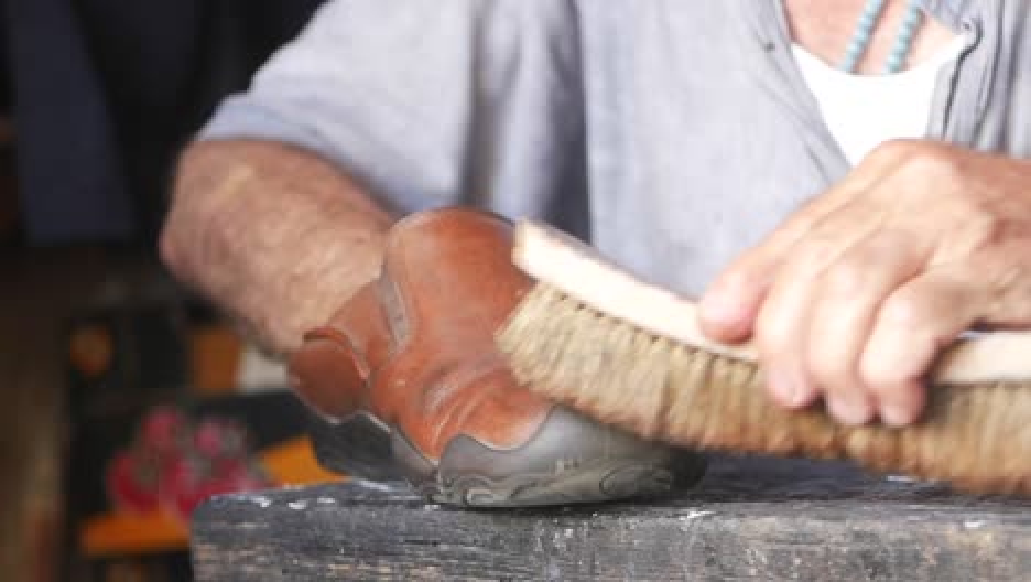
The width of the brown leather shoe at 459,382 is 0.1 m.
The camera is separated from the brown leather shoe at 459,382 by 1.6 m.
